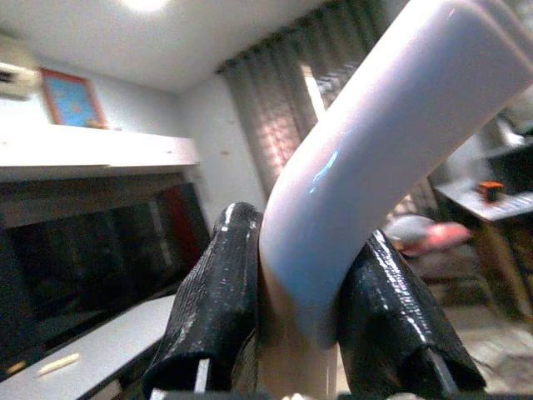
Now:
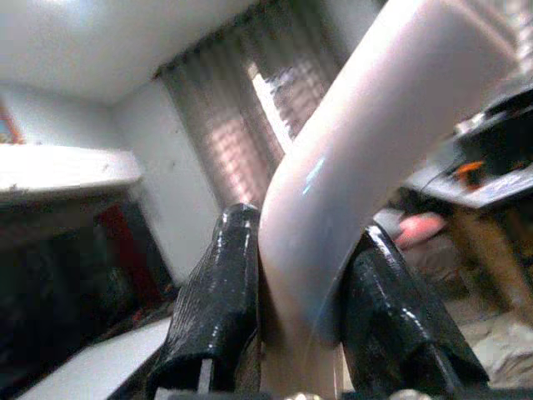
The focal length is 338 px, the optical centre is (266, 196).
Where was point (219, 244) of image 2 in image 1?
on the gripper
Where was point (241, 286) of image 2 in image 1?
on the gripper
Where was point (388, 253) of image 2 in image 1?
on the gripper
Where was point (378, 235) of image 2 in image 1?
on the gripper
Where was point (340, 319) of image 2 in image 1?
on the gripper
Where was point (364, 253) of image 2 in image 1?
on the gripper
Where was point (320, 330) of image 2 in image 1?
on the gripper
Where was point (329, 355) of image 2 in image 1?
on the gripper
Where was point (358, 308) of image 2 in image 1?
on the gripper
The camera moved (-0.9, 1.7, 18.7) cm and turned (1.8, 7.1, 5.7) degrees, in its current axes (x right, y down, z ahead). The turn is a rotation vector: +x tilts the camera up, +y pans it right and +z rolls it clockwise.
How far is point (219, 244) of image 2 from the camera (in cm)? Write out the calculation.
Same point in image 1: it moves with the camera, so can't triangulate
Estimated depth ~ 6.9 cm
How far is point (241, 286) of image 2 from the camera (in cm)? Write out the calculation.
Same point in image 1: it moves with the camera, so can't triangulate
Estimated depth ~ 5.8 cm
